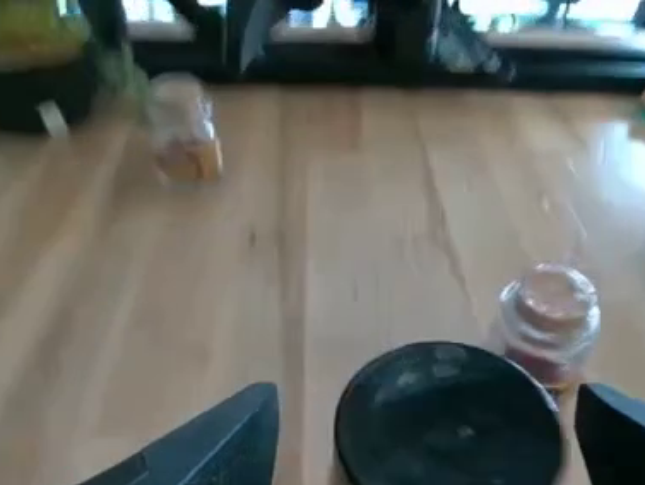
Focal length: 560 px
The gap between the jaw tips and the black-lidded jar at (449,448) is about 0.008m.
